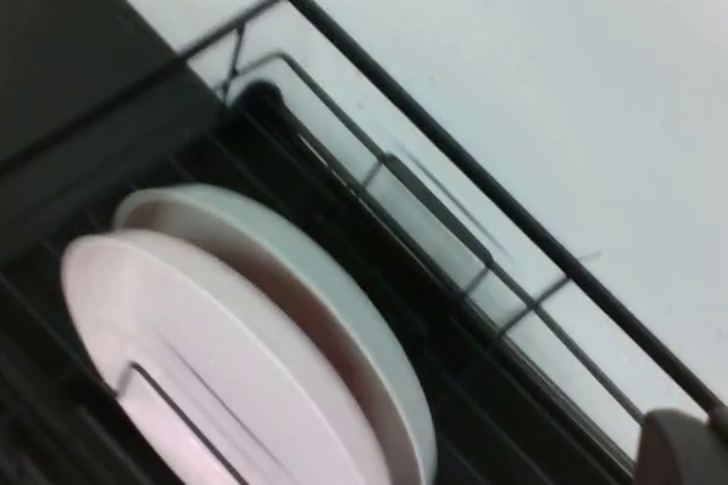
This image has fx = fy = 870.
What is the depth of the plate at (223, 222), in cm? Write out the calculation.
Physical size ≈ 15.7 cm
Edges: (174, 187), (434, 473)
Apparent size = √((434 - 174)² + (473 - 187)²) = 387 px
Distance from the camera = focal length · physical size / apparent size = 870 · 15.7 / 387 = 35.3 cm
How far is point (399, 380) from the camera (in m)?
0.33
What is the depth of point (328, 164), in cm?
54.9
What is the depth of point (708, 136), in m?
0.37
